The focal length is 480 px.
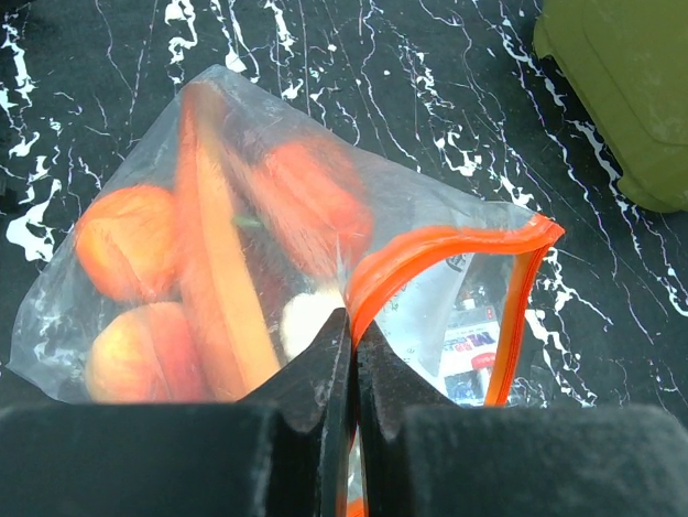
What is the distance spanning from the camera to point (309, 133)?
1.191 feet

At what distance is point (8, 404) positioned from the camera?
286 mm

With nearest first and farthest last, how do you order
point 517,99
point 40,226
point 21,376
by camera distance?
1. point 21,376
2. point 40,226
3. point 517,99

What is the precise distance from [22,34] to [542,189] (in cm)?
40.9

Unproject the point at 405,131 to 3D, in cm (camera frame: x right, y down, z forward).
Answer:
(5.0, -10.1, 38.1)

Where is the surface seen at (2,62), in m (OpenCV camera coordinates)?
(-0.237, -0.136, 0.336)

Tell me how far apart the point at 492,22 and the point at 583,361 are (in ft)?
0.997

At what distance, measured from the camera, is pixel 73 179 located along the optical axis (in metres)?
0.325

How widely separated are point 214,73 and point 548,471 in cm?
37.8

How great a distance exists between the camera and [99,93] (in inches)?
13.52

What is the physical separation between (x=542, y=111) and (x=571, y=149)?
0.042 m

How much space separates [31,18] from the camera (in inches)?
13.71

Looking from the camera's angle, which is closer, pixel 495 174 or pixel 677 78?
pixel 677 78

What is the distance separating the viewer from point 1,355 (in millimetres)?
291

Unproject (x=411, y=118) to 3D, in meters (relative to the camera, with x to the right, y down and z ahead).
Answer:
(0.055, -0.113, 0.384)

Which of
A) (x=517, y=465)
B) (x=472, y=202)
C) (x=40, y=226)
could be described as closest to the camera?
(x=517, y=465)

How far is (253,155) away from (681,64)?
29.2cm

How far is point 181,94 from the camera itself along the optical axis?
13.79 inches

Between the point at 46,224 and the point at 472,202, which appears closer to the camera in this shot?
the point at 46,224

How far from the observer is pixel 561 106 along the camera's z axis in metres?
0.416

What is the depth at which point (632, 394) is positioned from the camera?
14.14 inches

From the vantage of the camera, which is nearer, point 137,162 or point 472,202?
point 137,162

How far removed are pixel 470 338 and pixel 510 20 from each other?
29.8 cm
